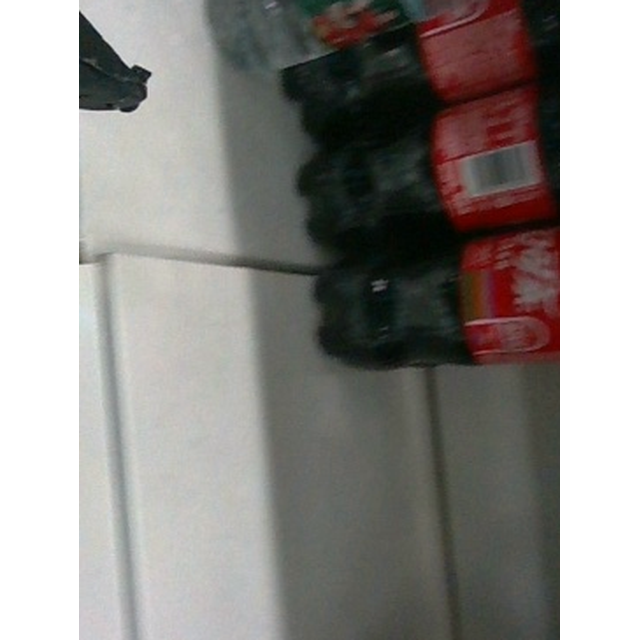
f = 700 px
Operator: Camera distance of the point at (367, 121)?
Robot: About 454 millimeters
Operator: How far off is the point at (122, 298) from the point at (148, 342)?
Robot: About 26 millimeters
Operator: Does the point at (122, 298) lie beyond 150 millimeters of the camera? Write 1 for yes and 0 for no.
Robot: 1
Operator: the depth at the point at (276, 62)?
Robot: About 410 millimeters
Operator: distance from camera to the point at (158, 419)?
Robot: About 326 millimeters
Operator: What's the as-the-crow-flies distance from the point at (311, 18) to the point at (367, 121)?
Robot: About 94 millimeters
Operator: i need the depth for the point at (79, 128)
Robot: About 320 millimeters
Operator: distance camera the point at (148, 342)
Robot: About 325 millimeters
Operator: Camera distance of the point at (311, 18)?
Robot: About 374 millimeters
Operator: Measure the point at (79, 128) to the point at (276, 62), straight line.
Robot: About 139 millimeters
